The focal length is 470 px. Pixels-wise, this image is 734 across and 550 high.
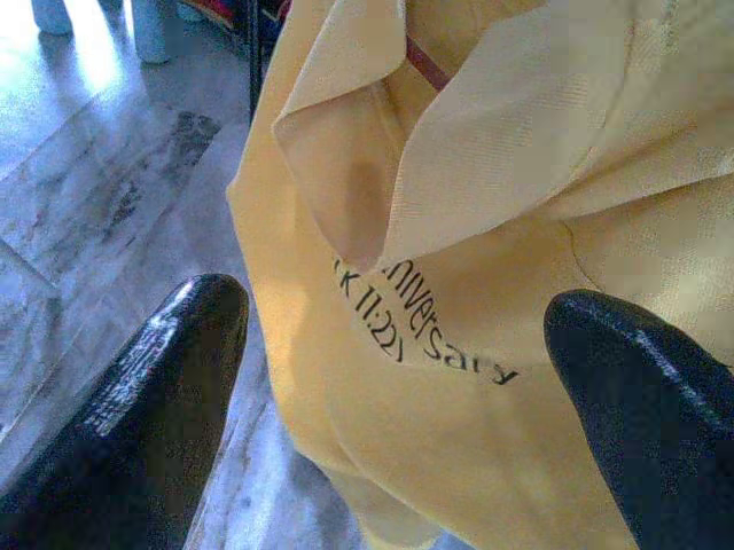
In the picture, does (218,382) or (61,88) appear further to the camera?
(61,88)

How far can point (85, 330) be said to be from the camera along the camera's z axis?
2.441ft

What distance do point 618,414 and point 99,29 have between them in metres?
1.409

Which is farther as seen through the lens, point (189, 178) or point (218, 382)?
point (189, 178)

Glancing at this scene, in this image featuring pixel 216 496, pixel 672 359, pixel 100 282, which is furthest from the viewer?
pixel 100 282

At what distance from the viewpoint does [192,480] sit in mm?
73

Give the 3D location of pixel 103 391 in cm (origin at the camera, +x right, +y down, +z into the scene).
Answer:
(-3.5, 1.5, 6.1)

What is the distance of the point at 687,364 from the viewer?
0.224 feet

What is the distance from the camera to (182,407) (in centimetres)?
6.9

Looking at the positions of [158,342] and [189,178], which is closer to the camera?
[158,342]

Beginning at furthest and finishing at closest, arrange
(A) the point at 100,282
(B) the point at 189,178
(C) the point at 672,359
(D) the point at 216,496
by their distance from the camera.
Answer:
(B) the point at 189,178
(A) the point at 100,282
(D) the point at 216,496
(C) the point at 672,359

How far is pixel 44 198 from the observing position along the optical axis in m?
0.857

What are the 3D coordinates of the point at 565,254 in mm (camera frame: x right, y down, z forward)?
(58, -6, 139)

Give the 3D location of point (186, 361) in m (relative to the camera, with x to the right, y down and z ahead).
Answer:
(-0.028, 0.013, 0.071)

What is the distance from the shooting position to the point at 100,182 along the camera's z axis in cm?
90.2

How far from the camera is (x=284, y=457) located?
703 mm

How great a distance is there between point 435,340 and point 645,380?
0.136 m

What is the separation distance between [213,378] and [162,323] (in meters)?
0.013

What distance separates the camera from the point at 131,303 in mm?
786

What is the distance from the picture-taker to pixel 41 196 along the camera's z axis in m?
0.859

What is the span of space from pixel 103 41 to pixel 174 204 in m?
0.530

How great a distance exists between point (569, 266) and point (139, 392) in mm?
119

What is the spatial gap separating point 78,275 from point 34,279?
6.1 centimetres
